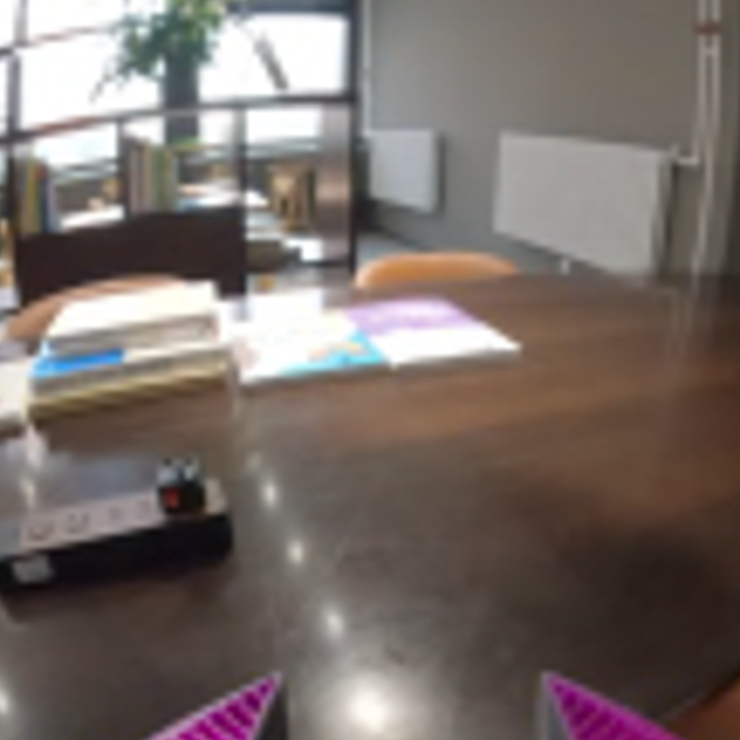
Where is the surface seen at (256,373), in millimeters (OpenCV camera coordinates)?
(-148, 2, 779)

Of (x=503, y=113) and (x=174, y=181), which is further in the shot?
(x=503, y=113)

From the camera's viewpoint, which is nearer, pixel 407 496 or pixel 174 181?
pixel 407 496

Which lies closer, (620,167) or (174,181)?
(174,181)

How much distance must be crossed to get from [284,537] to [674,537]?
35.3cm

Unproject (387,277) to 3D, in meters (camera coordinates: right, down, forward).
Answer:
(0.036, -0.206, 1.314)

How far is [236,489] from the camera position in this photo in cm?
56.0

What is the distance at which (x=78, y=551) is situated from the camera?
1.421 ft

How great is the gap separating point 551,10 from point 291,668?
155.04 inches

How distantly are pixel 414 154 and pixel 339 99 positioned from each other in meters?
3.381

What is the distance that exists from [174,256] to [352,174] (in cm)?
69.5

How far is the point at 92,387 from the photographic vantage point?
72.2 cm

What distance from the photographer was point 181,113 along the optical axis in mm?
1807

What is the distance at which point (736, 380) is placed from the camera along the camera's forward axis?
82.9 cm

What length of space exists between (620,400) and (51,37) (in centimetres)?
638.0

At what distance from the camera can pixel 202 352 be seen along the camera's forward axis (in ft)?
2.516

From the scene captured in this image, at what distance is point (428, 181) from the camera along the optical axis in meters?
4.982

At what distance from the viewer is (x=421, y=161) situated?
5028 mm

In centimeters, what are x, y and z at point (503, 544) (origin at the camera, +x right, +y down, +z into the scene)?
(11.3, 14.6, 48.4)

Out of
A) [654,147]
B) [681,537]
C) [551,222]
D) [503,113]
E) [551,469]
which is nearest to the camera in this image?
[681,537]

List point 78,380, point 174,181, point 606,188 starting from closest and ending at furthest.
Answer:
point 78,380
point 174,181
point 606,188

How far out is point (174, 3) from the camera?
1658 millimetres

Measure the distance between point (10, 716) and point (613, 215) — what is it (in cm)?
331.0
